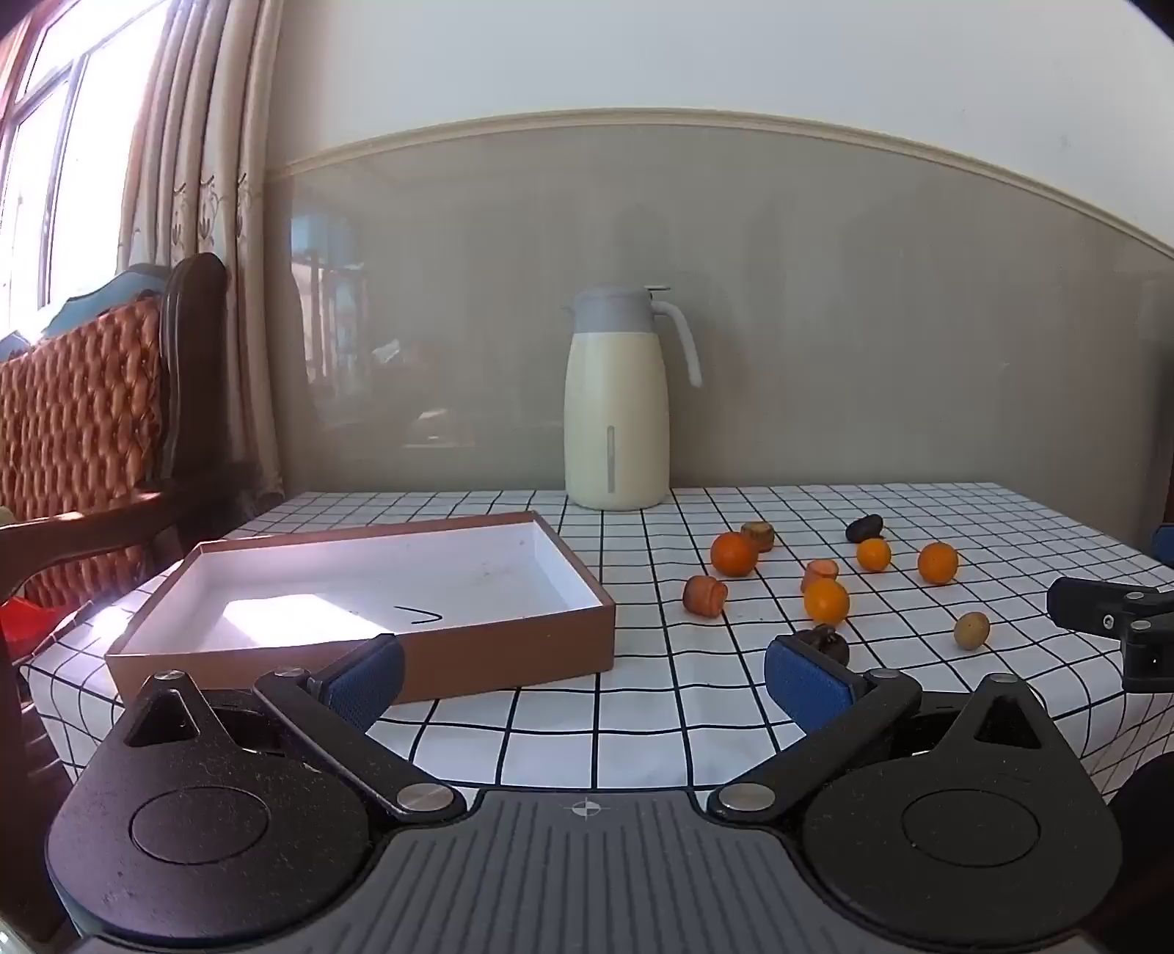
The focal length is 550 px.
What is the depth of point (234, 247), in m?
0.670
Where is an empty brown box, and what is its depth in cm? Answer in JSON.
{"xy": [412, 580], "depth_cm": 46.2}
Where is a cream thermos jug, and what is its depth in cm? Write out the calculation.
Position in the image: (617, 404)
Edges: (632, 288), (632, 509)
Size in the image = 509 - 288 = 221 px
True size ~ 26.5 cm
Depth = focal length * true size / size in the image = 550 * 26.5 / 221 = 66.0 cm
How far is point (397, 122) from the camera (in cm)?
67.3
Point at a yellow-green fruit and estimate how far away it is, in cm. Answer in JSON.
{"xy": [971, 630], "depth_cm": 30.1}
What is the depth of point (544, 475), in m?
0.795
